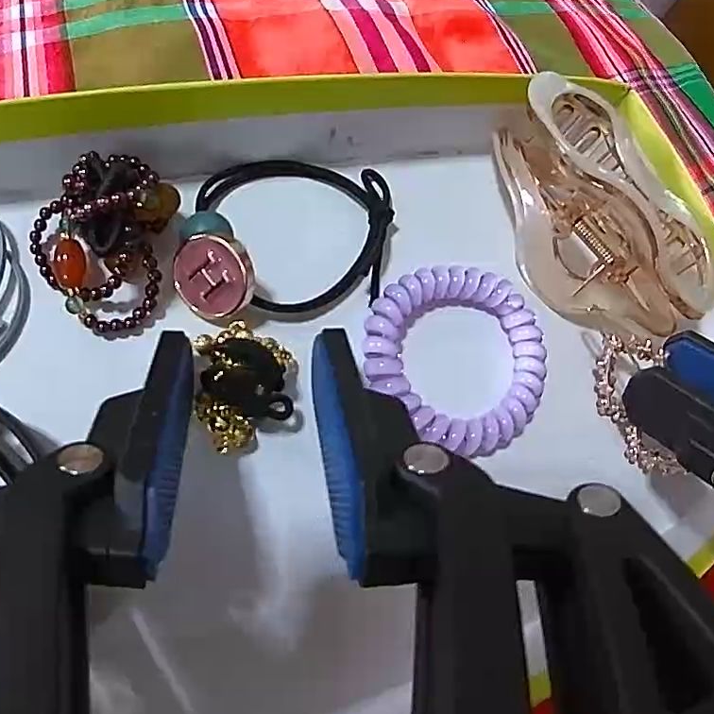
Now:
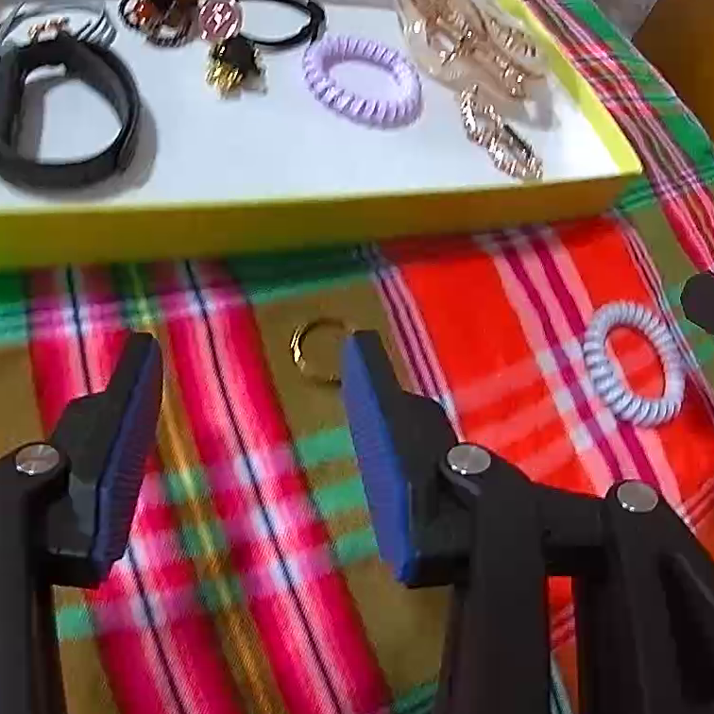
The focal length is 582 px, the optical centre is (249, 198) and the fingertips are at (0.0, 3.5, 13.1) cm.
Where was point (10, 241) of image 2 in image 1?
out of view
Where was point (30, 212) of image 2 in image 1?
out of view
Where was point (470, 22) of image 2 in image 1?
[630, 234]
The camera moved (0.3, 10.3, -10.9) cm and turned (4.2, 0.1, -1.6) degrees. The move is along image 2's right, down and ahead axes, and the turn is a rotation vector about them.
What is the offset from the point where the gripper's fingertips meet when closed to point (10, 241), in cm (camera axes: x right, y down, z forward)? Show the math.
Match in image 1: out of view, so can't triangulate
Depth ≈ 15.1 cm
Right of the camera ≈ -6.6 cm
Down from the camera ≈ 1.2 cm
Offset = (right, down, depth) − fingertips = (-6.6, 1.2, 15.1) − (0.0, 3.5, 13.1) = (-6.6, -2.3, 2.0) cm
Between the fingers? no
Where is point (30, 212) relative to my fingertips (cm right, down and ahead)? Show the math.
Match in image 1: out of view, so can't triangulate
Depth ≈ 14.2 cm
Right of the camera ≈ -5.6 cm
Down from the camera ≈ 0.4 cm
Offset = (right, down, depth) − fingertips = (-5.6, 0.4, 14.2) − (0.0, 3.5, 13.1) = (-5.6, -3.1, 1.1) cm
Between the fingers? no
